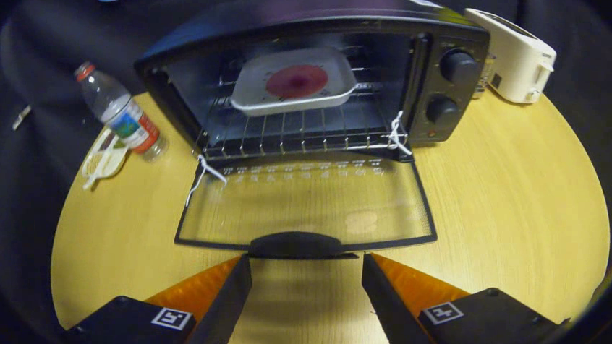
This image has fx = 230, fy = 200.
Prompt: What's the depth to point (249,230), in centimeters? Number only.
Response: 22.7

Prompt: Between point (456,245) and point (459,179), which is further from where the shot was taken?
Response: point (459,179)

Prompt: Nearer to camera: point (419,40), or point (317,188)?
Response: point (419,40)

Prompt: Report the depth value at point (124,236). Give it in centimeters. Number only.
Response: 24.1

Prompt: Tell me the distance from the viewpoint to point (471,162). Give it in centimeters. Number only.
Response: 23.2

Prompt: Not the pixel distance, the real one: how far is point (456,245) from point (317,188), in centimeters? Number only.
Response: 16.3

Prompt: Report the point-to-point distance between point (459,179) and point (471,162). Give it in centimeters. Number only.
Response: 3.7

